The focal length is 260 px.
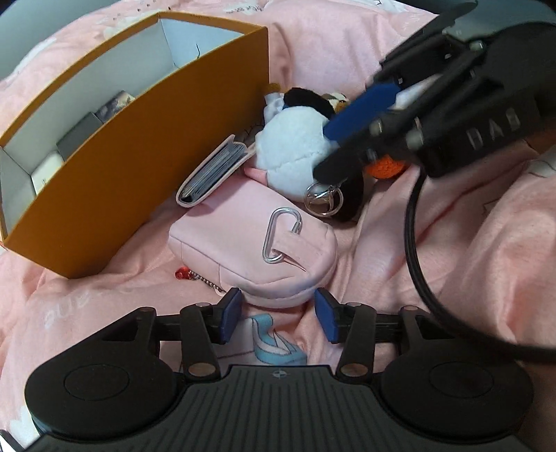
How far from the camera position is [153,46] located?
0.281 metres

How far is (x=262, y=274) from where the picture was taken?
15.7 cm

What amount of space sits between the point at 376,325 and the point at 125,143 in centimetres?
20.0

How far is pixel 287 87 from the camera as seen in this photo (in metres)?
0.269

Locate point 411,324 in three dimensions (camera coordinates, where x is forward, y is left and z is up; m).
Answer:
(0.079, -0.047, -0.032)

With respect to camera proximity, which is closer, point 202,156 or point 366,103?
point 366,103

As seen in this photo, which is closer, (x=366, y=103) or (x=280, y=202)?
(x=366, y=103)

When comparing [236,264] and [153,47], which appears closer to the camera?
[236,264]

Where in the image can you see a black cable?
(410, 244)

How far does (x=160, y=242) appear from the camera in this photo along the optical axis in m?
0.234

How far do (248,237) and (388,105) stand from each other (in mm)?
123

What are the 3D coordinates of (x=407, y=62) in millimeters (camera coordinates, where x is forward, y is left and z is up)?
(109, -72, 96)

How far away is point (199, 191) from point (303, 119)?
95mm

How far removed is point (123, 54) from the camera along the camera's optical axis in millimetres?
252

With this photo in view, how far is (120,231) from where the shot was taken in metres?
0.215

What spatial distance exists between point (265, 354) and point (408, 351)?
9.9cm

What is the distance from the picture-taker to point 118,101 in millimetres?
285

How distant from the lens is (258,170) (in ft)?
0.669
